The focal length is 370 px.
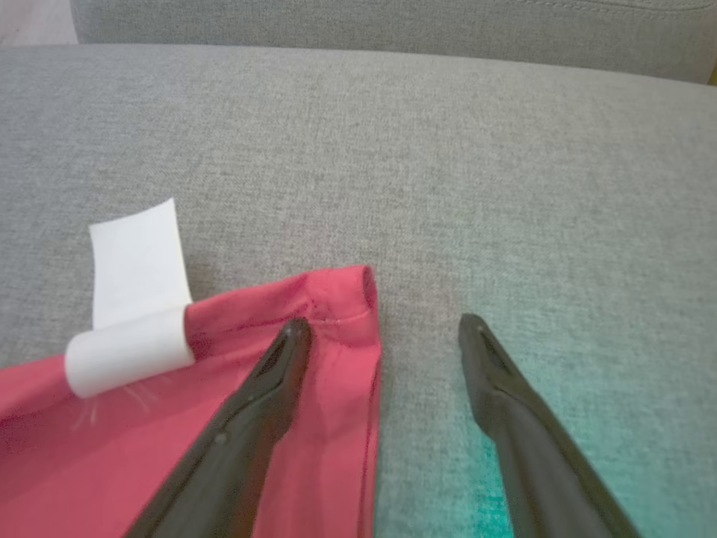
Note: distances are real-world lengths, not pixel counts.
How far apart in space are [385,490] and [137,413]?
0.204 ft

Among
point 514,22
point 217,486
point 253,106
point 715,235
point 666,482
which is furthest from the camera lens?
point 514,22

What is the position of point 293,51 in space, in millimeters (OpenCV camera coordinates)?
(-30, -100, 179)

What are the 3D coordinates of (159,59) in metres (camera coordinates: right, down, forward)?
(-0.090, -0.095, 0.176)

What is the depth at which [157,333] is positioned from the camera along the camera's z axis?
83 mm

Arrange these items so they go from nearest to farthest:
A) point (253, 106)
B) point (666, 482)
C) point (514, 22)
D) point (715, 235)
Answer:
point (666, 482) < point (715, 235) < point (253, 106) < point (514, 22)

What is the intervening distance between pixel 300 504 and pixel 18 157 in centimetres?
16.1

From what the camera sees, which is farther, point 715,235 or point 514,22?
point 514,22

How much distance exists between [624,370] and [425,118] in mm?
111

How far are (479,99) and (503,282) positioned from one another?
0.287ft

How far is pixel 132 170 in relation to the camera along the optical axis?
5.33 inches

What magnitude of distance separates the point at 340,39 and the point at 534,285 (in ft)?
0.847

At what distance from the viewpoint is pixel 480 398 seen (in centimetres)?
7.9

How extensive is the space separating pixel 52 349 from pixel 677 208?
201 millimetres

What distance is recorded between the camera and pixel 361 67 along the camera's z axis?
0.169m

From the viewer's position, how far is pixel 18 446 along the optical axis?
85 mm

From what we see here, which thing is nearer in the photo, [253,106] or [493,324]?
[493,324]

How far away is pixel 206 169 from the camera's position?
0.134m

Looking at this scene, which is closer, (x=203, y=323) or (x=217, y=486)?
(x=217, y=486)

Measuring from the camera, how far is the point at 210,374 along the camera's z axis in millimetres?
92

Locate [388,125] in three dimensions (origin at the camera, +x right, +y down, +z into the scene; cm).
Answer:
(1.1, -5.5, 14.5)

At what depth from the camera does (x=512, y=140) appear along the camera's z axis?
0.140 meters

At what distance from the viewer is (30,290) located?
0.112 m
